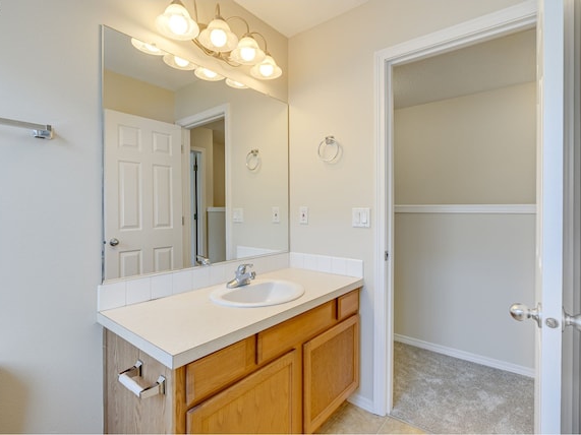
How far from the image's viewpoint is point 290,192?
2.12 metres

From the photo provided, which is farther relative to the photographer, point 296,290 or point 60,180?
point 296,290

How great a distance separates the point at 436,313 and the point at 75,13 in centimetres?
300

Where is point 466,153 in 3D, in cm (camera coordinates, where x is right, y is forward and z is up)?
(150, 262, 54)

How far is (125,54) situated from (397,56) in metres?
1.36

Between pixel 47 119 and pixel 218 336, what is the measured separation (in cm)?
100

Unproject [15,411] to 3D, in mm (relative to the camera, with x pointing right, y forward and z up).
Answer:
(-953, 995, -672)

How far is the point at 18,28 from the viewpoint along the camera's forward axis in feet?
3.27

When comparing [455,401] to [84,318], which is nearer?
[84,318]

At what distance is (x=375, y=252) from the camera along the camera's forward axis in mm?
1735

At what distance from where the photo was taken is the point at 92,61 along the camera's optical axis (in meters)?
1.17

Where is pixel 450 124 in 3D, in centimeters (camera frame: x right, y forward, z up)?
(140, 269, 82)

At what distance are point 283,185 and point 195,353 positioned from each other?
1372 millimetres

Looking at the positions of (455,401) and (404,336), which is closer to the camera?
(455,401)

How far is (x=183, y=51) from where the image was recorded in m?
1.48

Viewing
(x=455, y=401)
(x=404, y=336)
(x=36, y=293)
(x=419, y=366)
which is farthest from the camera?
(x=404, y=336)

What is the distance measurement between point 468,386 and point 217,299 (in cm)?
187

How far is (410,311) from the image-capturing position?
2712mm

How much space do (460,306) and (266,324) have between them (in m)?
2.01

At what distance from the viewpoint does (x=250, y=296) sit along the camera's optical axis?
1.59 m

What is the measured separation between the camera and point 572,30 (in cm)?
91

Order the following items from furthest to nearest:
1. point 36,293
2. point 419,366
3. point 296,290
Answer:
point 419,366, point 296,290, point 36,293

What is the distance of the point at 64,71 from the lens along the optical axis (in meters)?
1.10
